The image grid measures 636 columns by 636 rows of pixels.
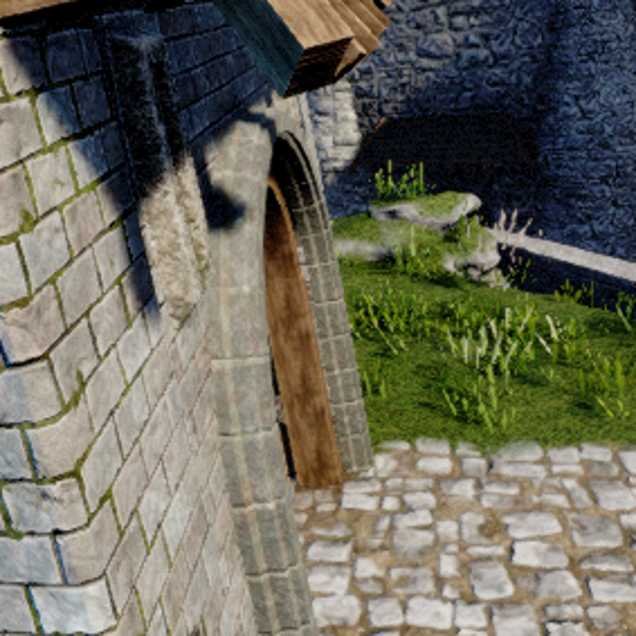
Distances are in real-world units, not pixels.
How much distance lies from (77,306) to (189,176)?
3.95 feet

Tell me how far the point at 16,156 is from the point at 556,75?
2089cm

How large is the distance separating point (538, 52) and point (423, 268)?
38.5 ft

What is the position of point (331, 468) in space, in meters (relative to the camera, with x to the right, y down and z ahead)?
(0.07, 1.40, 7.65)

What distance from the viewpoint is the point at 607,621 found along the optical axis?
6050 millimetres

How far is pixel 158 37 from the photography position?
3.01 m

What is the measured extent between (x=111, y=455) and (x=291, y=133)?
11.6ft

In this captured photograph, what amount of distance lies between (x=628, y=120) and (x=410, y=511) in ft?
52.6

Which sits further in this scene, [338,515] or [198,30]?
[338,515]

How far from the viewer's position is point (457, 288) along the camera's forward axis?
1165cm

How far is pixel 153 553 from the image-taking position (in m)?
2.78

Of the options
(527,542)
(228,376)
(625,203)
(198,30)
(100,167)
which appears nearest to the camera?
(100,167)

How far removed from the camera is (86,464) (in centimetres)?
230

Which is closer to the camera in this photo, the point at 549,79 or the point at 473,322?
the point at 473,322

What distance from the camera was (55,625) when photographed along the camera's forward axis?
243 centimetres

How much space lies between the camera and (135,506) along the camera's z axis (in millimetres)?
2647

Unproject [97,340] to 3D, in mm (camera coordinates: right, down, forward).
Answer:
(-750, 70, 2414)

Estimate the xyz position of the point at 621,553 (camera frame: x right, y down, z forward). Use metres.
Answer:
(2.27, 1.72, 6.59)

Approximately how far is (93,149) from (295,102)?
4432 mm

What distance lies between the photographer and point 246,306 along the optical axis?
149 inches

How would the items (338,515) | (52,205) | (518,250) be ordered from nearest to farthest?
(52,205), (338,515), (518,250)

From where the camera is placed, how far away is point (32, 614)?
2.42m

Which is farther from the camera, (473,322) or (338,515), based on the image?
(473,322)
